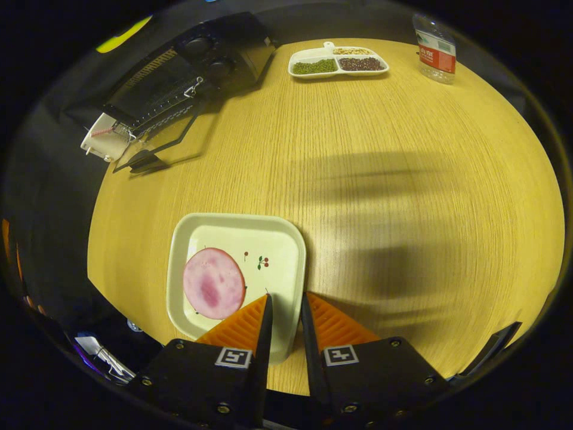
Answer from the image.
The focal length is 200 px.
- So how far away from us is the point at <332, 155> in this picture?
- The point at <332, 155> is at a depth of 18.1 centimeters.
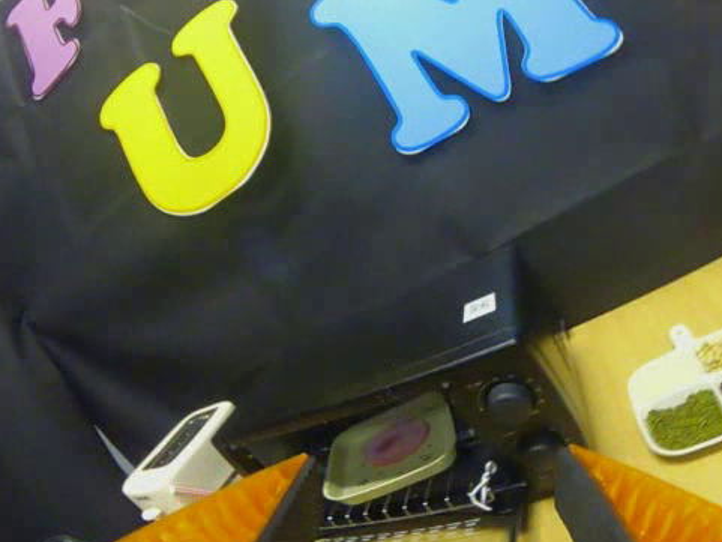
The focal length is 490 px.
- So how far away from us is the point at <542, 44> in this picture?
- The point at <542, 44> is at a depth of 53.7 centimeters.
